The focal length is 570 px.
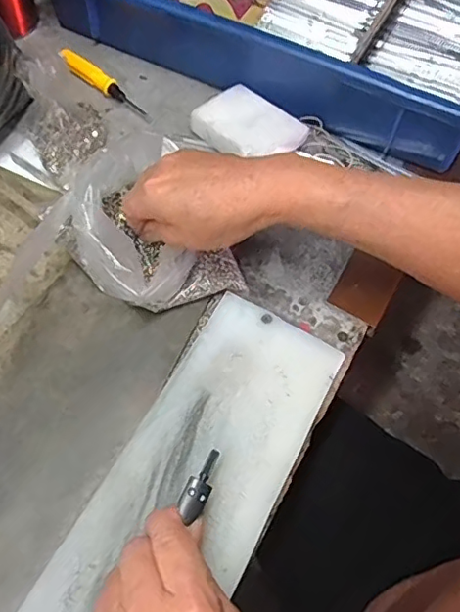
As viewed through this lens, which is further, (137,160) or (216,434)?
(137,160)

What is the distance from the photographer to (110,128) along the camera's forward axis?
19.15 inches

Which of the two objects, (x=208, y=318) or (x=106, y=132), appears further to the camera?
(x=106, y=132)

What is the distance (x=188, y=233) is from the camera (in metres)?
0.359

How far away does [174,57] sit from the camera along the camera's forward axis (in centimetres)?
50.5

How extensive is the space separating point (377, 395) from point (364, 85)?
0.731 meters

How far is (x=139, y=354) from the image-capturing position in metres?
0.382

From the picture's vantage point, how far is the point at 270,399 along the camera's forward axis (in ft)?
1.194

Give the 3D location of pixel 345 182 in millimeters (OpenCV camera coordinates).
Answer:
(68, -73, 330)

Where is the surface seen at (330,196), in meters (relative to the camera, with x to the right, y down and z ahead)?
(0.059, -0.064, 0.328)

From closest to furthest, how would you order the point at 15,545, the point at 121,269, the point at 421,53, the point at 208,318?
1. the point at 15,545
2. the point at 121,269
3. the point at 208,318
4. the point at 421,53

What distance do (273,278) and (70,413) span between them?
17.0cm

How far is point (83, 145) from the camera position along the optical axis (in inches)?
17.78

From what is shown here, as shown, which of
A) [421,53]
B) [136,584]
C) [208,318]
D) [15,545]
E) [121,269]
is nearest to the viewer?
[136,584]

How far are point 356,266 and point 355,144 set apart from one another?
13.0cm

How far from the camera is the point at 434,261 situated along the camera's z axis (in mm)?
325

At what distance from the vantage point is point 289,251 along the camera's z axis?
0.434 metres

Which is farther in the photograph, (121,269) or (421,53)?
(421,53)

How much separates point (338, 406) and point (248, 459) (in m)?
0.171

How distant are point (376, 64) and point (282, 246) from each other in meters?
0.179

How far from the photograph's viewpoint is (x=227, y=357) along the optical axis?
37.7 centimetres

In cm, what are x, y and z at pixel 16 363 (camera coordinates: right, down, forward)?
(-14.2, 3.8, 37.4)

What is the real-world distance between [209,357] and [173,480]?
0.082 meters
